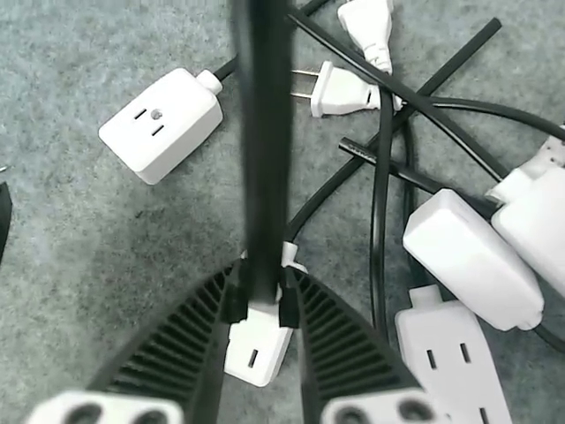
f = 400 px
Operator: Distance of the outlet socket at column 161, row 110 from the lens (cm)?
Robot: 17.6 cm
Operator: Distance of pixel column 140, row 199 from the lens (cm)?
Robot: 19.2 cm
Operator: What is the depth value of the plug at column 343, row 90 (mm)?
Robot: 172 mm
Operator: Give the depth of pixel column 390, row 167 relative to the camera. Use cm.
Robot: 16.5 cm
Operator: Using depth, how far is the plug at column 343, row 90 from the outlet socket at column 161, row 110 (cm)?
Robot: 8.0 cm
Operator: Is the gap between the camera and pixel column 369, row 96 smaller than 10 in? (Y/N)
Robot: Y
